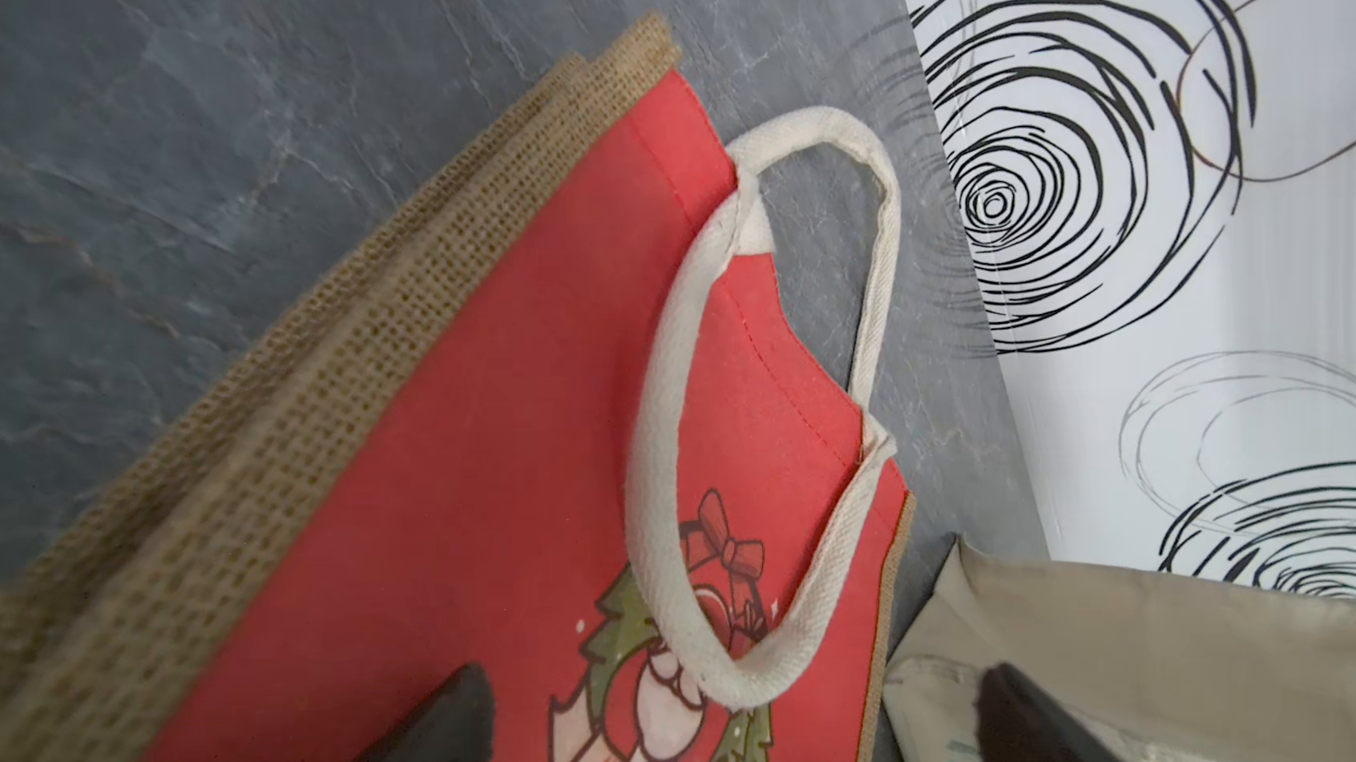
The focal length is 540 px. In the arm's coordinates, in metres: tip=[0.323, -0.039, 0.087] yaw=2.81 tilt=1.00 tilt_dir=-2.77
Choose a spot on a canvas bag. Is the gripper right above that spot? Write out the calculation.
Canvas bag: pixel (1313, 719)
Where the gripper would land: (531, 603)
Offset right in the image ~ 0.283 m
Offset up in the image ~ -0.077 m
Image right, in the arm's axes = (cos(yaw), sin(yaw)) = (cos(2.81), sin(2.81)) = (-0.946, 0.326)
Image up, in the arm's axes = (-sin(yaw), cos(yaw)) = (-0.326, -0.946)
Move = offset right * image right + offset up * image up = 0.283 * (-0.946, 0.326) + (-0.077) * (-0.326, -0.946) = (-0.243, 0.165) m
Target = tip + move = (0.323, -0.039) + (-0.243, 0.165) = (0.080, 0.126) m
Length of the move = sqrt((-0.243)**2 + 0.165**2) = 0.294 m
Lined up (within 0.02 m)? 0.294 >= 0.02, so no
